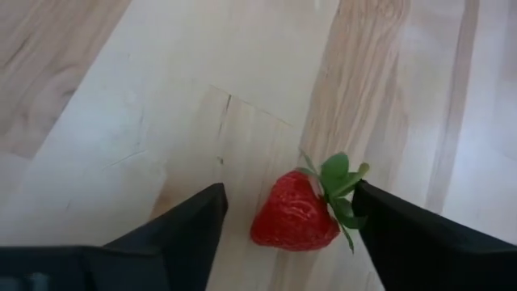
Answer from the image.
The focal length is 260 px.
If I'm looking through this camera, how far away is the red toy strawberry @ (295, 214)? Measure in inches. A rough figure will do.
4 in

